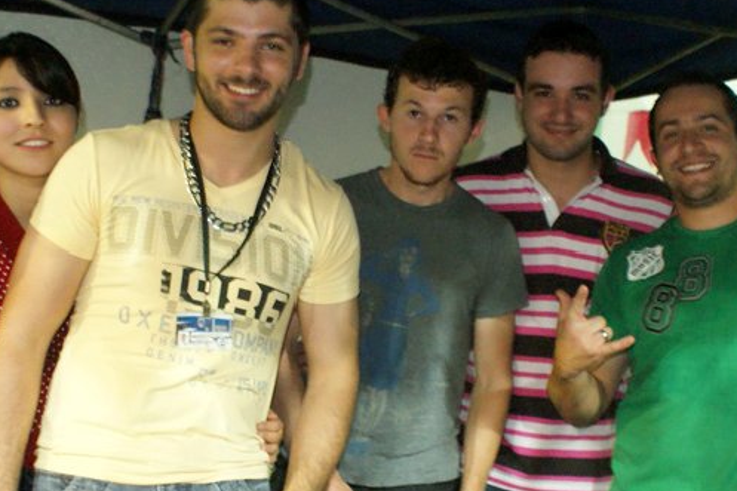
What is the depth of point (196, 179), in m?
1.250
